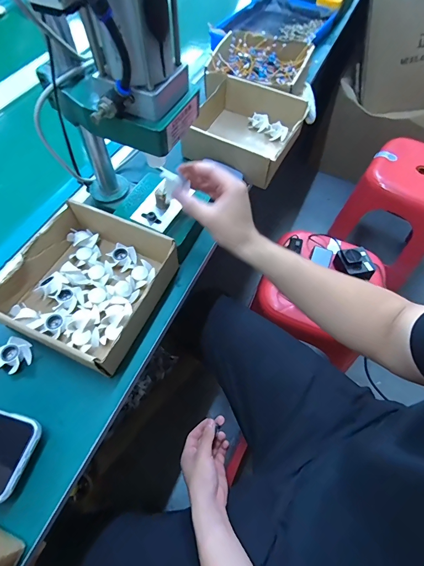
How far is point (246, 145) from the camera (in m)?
0.59
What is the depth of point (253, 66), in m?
0.68
